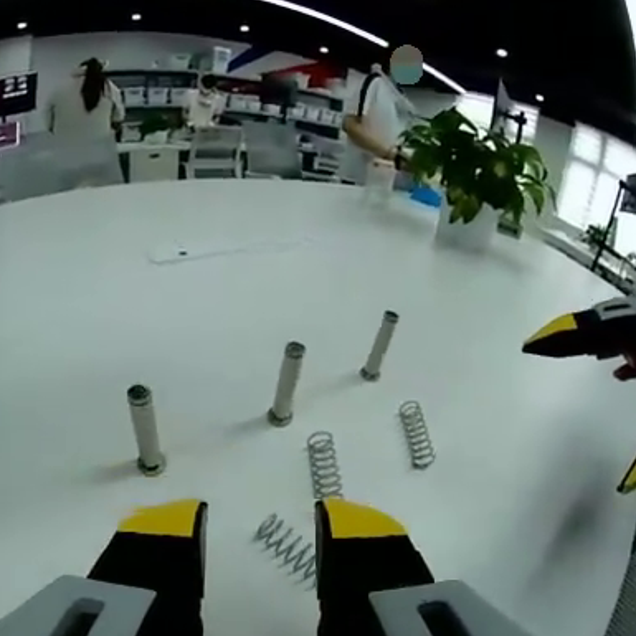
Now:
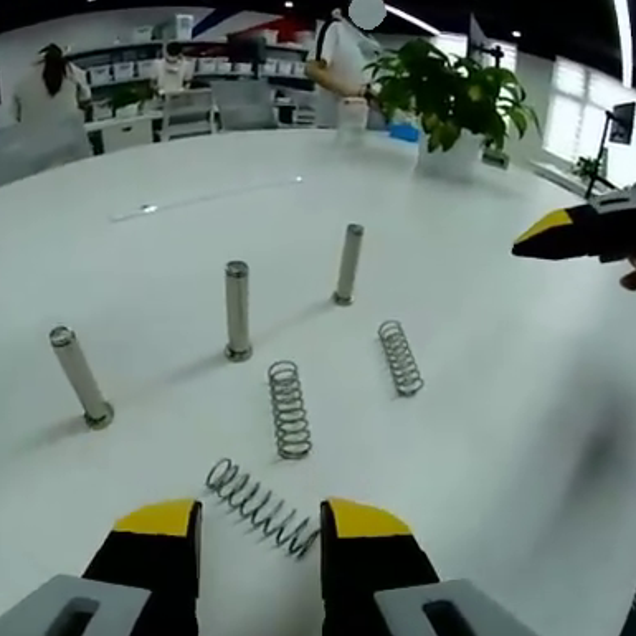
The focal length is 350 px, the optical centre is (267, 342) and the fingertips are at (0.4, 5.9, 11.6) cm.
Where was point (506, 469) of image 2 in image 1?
[497, 533]
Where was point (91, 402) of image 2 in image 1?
[149, 451]
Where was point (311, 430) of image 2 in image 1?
[342, 491]
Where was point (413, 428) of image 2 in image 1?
[426, 496]
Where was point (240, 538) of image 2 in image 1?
[284, 578]
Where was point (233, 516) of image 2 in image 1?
[278, 560]
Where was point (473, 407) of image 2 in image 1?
[474, 479]
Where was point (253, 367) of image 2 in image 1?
[293, 433]
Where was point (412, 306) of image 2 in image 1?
[428, 380]
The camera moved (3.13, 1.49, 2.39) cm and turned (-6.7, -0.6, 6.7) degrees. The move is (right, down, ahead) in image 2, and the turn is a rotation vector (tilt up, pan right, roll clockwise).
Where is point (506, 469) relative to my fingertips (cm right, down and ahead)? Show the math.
Match in image 1: (497, 533)
Lens distortion: too large to triangulate
Estimated depth ≈ 14.1 cm
Right of the camera ≈ 12.4 cm
Down from the camera ≈ 6.6 cm
From the fingertips = (right, down, depth) - fingertips = (12.4, 6.6, 14.1) - (0.4, 5.9, 11.6) = (12.0, 0.7, 2.5) cm
Between the fingers? no
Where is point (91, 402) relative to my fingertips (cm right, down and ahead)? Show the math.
Match in image 1: (149, 451)
Lens distortion: too large to triangulate
Estimated depth ≈ 15.2 cm
Right of the camera ≈ -8.5 cm
Down from the camera ≈ 2.9 cm
From the fingertips = (right, down, depth) - fingertips = (-8.5, 2.9, 15.2) - (0.4, 5.9, 11.6) = (-8.9, -3.0, 3.6) cm
Between the fingers? no
